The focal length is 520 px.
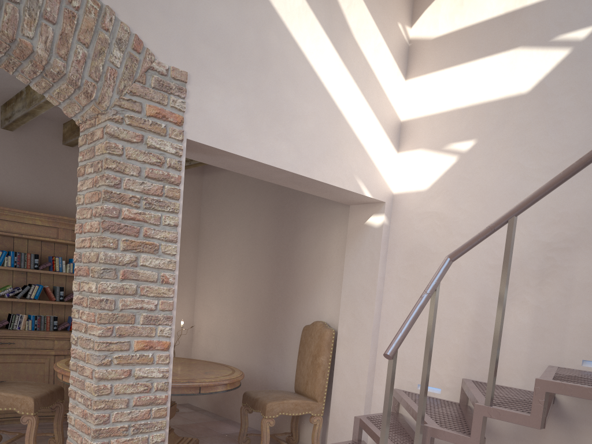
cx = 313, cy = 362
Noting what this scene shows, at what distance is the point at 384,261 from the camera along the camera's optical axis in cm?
428

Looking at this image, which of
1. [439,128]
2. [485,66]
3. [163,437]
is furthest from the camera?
[439,128]

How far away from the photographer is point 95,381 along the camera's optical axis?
279 cm

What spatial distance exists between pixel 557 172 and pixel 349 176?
140 cm

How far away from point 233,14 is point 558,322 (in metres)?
2.69

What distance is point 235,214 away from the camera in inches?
228

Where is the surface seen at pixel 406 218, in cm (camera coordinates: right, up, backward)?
(73, 114, -414)

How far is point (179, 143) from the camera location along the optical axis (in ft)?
9.53

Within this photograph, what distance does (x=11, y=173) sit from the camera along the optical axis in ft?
16.0

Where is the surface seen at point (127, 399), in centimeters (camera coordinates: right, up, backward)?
(-103, -21, -290)

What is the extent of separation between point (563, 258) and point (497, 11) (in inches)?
70.6

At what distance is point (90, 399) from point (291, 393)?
2.19 m

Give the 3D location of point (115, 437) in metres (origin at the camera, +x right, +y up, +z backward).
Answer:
(-1.09, -0.42, -2.89)

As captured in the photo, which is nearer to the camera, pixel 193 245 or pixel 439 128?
pixel 439 128

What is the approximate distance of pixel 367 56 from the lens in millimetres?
3815

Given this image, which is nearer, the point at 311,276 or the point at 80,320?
the point at 80,320

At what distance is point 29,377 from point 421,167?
4022mm

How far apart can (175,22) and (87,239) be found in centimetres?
125

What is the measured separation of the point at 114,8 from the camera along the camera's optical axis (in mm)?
2579

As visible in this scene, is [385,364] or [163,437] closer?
[163,437]

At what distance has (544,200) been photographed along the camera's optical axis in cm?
337

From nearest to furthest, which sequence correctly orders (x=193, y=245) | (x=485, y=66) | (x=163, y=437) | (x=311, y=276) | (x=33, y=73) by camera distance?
1. (x=33, y=73)
2. (x=163, y=437)
3. (x=485, y=66)
4. (x=311, y=276)
5. (x=193, y=245)

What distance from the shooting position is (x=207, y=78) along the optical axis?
117 inches
